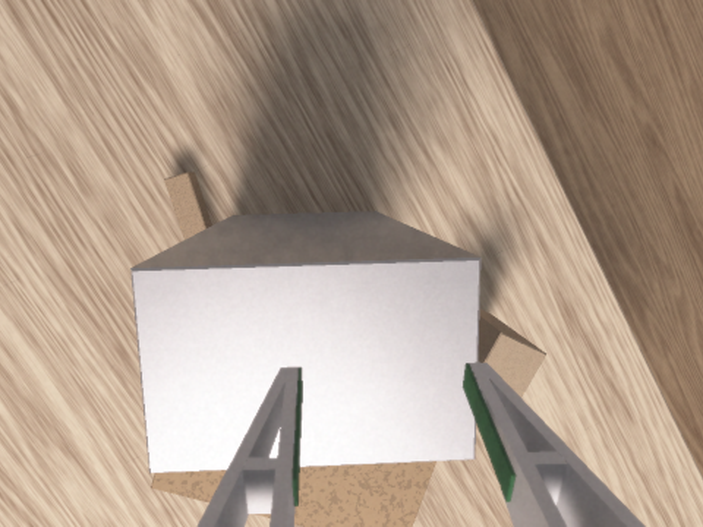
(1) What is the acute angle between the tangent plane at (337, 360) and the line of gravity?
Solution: 90°.
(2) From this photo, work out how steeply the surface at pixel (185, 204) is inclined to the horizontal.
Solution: 0°.
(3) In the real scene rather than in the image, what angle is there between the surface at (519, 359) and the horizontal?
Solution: 0°.
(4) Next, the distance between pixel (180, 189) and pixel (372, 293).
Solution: 211 mm.
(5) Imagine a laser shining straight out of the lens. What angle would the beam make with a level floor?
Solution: 79°.
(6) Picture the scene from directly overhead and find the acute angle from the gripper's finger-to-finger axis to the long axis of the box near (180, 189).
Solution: 76°.
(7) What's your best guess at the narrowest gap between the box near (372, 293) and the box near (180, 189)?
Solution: 11 mm.
